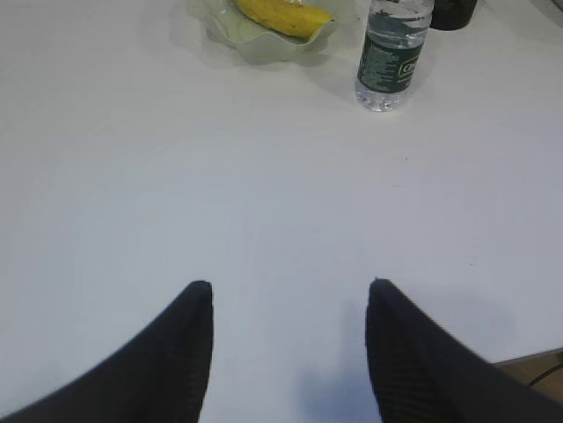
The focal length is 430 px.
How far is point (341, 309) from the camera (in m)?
0.349
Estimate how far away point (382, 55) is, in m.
0.432
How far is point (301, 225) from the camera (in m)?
0.396
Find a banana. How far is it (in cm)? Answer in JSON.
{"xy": [294, 19], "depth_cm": 53.4}
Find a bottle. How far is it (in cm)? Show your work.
Location: (398, 22)
Edge pixels: (363, 47), (417, 58)
Apparent size = √((417 − 363)² + (58 − 47)²) = 55 px
Real size ≈ 5.5 cm
Distance = focal length × real size ÷ apparent size = 430 × 5.5 ÷ 55 = 43.0 cm
